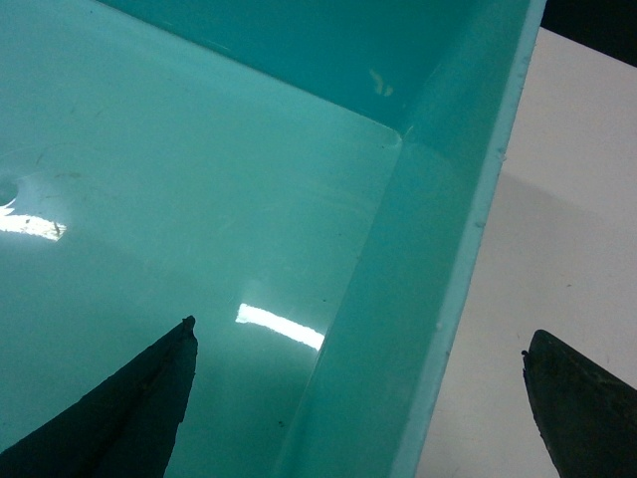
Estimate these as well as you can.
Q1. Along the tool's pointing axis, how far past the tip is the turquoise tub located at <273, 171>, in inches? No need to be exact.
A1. About 4 inches.

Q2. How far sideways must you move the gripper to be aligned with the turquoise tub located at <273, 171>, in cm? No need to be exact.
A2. Left by 4 centimetres.

